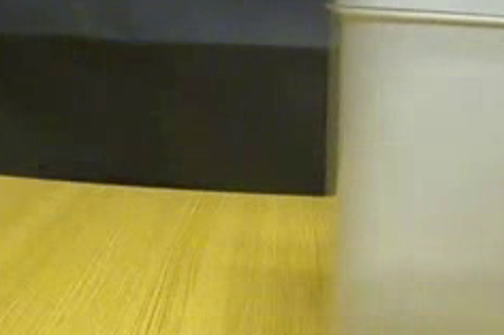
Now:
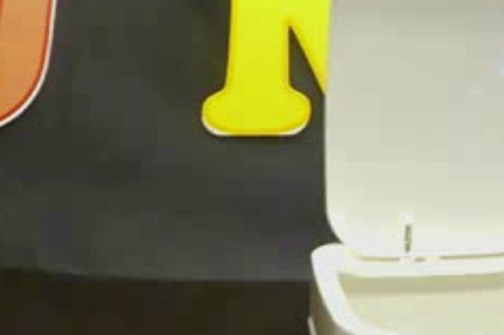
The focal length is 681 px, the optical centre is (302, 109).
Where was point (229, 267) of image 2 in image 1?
[259, 32]
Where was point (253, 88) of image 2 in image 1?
out of view
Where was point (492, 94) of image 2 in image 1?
out of view
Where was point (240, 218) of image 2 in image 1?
out of view
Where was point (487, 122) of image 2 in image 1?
out of view
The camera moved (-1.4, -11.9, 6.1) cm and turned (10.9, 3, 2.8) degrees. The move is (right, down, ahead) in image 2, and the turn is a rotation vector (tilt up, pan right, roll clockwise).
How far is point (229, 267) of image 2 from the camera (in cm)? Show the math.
In image 1: (259, 32)
Lens distortion: too large to triangulate
Depth ≈ 62.4 cm
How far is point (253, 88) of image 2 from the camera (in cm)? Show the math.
In image 1: out of view, so can't triangulate
Depth ≈ 67.1 cm
